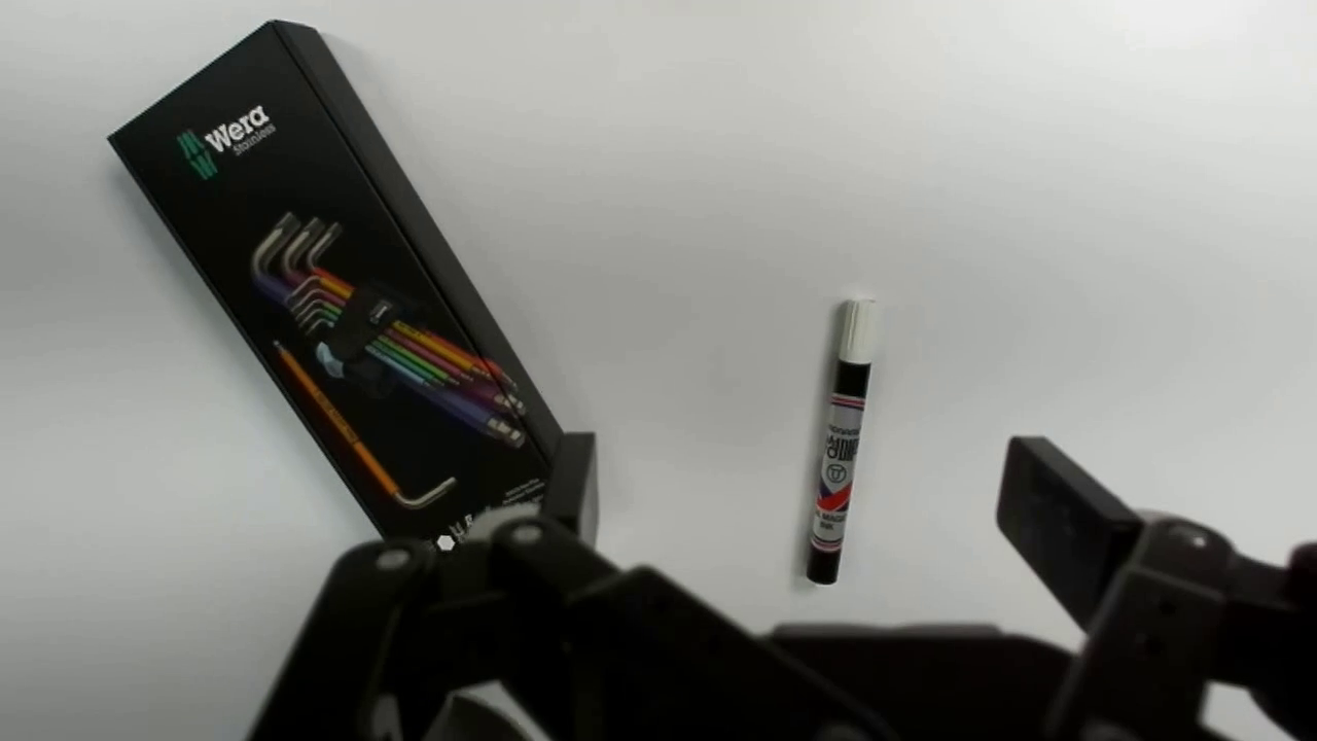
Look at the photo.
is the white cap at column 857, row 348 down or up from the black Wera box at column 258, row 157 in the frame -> Down
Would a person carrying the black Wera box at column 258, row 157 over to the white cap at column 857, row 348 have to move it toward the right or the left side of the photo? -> Right
